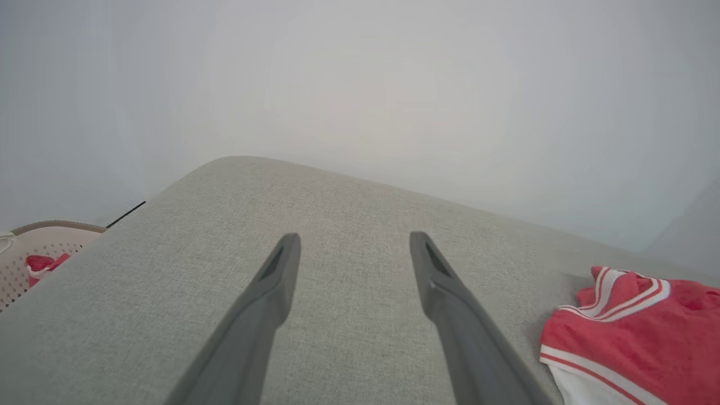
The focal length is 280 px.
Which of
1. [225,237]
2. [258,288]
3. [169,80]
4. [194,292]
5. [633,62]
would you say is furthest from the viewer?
[169,80]

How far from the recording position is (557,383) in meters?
0.21

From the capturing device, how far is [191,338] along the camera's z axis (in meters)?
0.21

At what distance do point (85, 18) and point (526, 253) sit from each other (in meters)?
0.87

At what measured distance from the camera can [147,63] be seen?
0.57 m

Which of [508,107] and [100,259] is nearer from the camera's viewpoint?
[100,259]

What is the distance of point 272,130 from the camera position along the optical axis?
621 millimetres

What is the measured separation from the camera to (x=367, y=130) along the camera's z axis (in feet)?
1.94

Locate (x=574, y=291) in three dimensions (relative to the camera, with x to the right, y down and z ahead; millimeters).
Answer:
(240, 107, 298)

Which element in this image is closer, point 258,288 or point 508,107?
point 258,288

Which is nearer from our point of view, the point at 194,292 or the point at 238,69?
the point at 194,292

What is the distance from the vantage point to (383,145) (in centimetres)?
60.6

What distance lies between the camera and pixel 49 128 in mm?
513

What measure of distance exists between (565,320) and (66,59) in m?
0.88

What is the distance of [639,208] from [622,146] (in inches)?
7.24

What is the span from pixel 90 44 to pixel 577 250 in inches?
37.20

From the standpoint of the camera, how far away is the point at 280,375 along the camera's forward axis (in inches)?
7.68

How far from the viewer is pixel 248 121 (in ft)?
2.02

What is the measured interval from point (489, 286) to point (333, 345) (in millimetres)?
171

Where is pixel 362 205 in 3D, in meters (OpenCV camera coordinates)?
(0.007, 0.016, 0.376)

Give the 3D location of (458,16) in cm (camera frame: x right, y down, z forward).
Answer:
(16.8, -29.7, 45.6)

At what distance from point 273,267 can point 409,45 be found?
513 millimetres

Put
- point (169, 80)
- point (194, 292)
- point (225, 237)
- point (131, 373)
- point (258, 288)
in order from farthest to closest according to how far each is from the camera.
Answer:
point (169, 80), point (225, 237), point (194, 292), point (131, 373), point (258, 288)
